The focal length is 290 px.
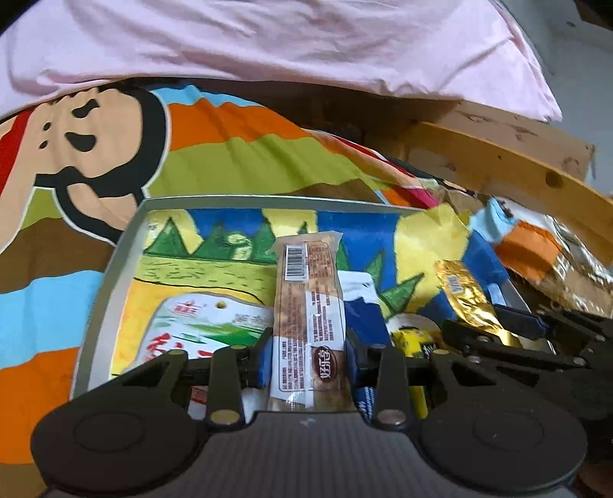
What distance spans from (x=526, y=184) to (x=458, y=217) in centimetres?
17.1

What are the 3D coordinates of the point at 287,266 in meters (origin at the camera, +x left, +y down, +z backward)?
(0.013, 0.000, -0.166)

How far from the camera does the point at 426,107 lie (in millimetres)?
474

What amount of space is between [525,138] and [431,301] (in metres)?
0.355

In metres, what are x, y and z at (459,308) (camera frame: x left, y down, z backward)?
(-0.107, 0.030, -0.181)

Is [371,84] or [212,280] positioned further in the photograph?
[371,84]

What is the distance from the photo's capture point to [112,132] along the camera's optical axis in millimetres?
248

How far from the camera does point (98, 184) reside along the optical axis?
8.62 inches

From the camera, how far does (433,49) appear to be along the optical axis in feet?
1.236

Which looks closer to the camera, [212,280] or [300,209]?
[212,280]

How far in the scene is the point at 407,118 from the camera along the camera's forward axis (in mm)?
511

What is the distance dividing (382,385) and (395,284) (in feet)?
0.657

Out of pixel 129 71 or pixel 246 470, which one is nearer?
pixel 246 470

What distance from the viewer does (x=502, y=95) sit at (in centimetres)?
41.6

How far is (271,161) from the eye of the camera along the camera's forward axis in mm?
310

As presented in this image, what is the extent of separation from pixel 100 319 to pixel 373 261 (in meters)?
0.248

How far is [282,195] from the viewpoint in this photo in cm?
29.8
